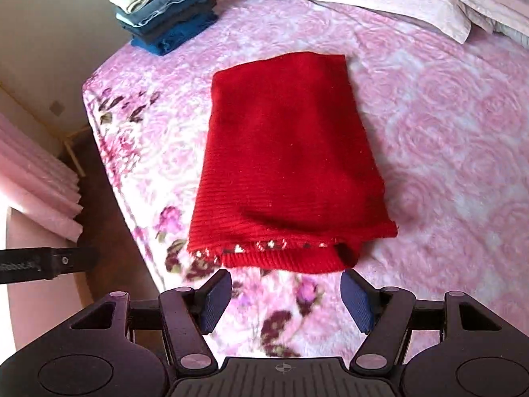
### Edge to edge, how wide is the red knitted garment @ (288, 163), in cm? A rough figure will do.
Something like 26 cm.

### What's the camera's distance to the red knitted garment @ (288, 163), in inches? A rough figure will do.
Depth: 17 in.

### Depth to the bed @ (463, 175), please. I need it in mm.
I'd say 403 mm.

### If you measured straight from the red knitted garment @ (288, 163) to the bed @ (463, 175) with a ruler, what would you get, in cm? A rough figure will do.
They're about 27 cm apart.

